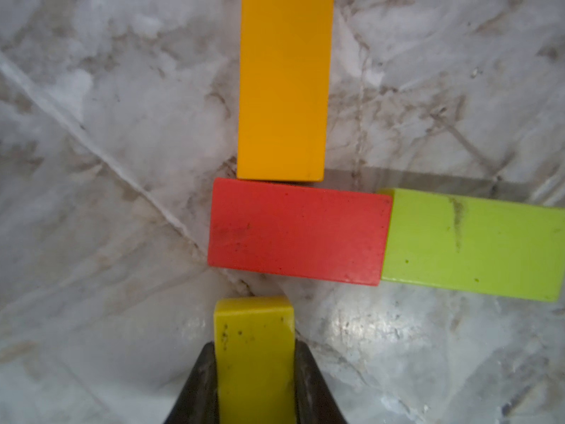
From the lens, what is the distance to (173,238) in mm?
95

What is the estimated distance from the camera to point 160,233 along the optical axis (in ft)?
0.31

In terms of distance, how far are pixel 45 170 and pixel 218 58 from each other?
8.3 cm

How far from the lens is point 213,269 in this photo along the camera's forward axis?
3.81 inches

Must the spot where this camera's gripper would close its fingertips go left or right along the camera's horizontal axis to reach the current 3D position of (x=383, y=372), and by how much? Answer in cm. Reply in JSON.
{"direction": "right", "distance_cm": 5.4}

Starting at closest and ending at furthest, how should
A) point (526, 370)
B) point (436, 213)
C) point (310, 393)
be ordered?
point (310, 393) < point (436, 213) < point (526, 370)

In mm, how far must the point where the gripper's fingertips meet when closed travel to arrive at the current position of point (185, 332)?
32

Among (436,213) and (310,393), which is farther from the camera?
(436,213)

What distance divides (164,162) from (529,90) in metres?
0.14

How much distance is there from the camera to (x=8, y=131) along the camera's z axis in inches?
3.40

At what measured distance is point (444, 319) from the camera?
0.11 metres

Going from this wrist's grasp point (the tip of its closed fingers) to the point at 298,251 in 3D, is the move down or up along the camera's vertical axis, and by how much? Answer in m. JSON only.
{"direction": "up", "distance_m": 0.041}

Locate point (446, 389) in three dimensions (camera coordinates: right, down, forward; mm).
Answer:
(70, 72, 108)

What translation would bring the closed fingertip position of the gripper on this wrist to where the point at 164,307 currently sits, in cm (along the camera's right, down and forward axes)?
(-4.0, -1.5, 0.3)

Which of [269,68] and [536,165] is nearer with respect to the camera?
[269,68]

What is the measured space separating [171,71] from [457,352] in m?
0.16

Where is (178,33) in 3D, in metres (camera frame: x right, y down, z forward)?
(-0.041, -0.065, 0.091)

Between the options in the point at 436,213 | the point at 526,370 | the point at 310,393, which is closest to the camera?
the point at 310,393

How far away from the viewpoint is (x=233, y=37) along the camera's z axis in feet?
0.30

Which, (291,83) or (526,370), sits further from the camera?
(526,370)

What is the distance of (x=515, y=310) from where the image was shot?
0.11m

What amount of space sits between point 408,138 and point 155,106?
0.331 ft

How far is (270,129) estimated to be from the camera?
8.2 centimetres

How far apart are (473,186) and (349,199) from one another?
0.06 m

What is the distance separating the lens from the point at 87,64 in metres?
0.09

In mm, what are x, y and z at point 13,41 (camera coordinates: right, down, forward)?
(-106, -63, 85)
